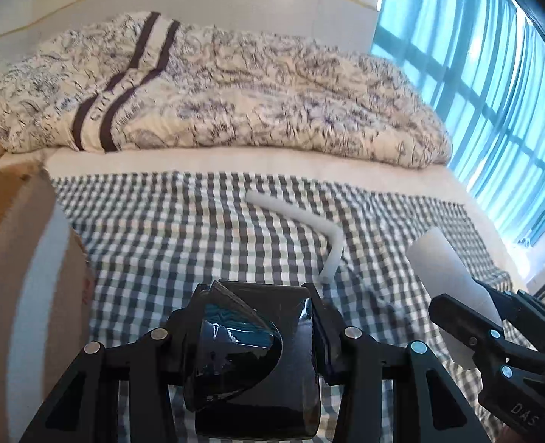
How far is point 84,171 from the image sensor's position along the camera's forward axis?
330 millimetres

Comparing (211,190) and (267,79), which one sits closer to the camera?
(211,190)

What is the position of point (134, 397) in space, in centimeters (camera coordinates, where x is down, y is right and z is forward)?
(4.8, -3.7, 4.1)

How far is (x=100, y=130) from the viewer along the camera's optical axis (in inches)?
14.45

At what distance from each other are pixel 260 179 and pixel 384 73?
63.3 centimetres

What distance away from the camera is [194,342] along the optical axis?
0.235 ft

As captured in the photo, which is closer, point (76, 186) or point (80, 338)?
point (80, 338)

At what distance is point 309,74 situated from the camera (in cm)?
60.1

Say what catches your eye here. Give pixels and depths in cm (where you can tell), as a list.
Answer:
- window [490, 85]
- checked cloth [173, 236]: 26.1 cm
- white bent tube [301, 217]: 31.5 cm
- rolled floral quilt [225, 85]: 53.0 cm

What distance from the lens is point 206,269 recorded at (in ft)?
0.780

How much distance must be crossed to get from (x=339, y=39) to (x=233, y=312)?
1.334 metres

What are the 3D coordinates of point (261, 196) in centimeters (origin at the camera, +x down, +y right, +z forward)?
(-3.5, -1.5, 32.3)

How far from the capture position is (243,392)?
0.063 m

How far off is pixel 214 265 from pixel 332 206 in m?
0.193

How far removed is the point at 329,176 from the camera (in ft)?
1.366

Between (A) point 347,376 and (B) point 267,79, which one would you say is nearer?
(A) point 347,376

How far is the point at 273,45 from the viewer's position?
60.9 centimetres

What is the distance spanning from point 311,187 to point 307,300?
11.12 inches
